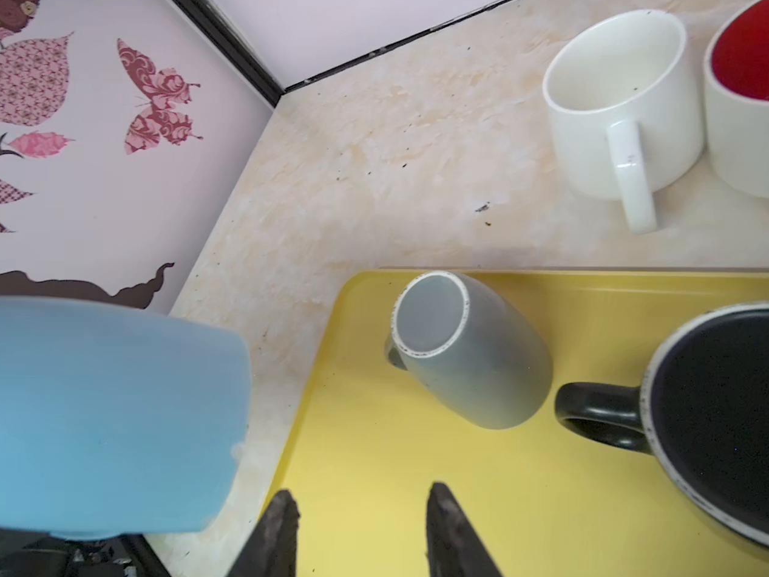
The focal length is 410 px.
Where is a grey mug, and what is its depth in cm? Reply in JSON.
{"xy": [462, 339], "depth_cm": 21.9}
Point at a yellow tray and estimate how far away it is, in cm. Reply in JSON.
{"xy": [607, 557], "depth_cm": 22.3}
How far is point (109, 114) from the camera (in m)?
0.678
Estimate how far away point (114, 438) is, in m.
0.146
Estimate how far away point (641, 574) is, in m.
0.212
